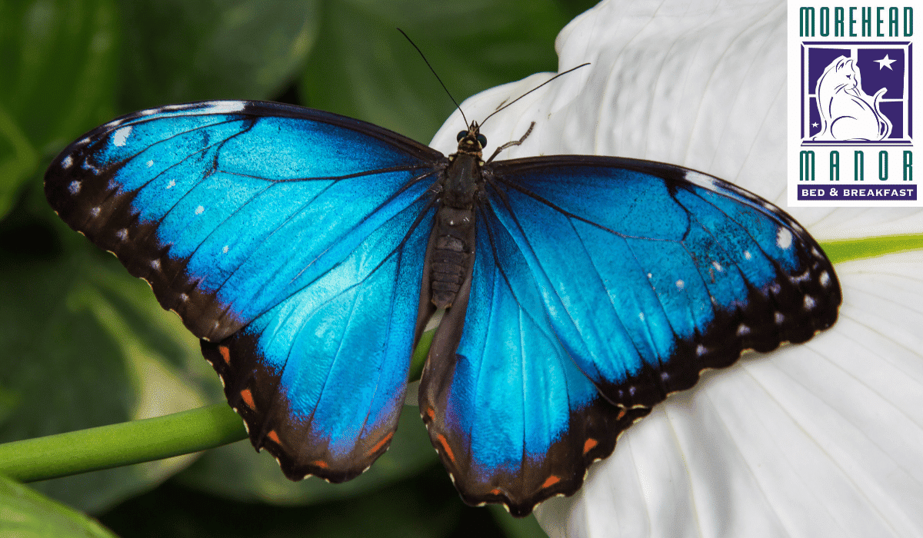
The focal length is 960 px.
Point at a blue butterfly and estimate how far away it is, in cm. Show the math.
Pixel: (416, 245)
Edge pixels: (61, 217), (831, 323)
Span in the image = sqrt((831 - 61)^2 + (323 - 217)^2) = 777 px
Physical span: about 11.6 cm
Depth = focal length * physical span / span in the image = 960 * 11.6 / 777 = 14.3 cm
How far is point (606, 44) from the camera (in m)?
0.166
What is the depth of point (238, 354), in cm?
14.5
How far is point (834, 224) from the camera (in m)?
0.143
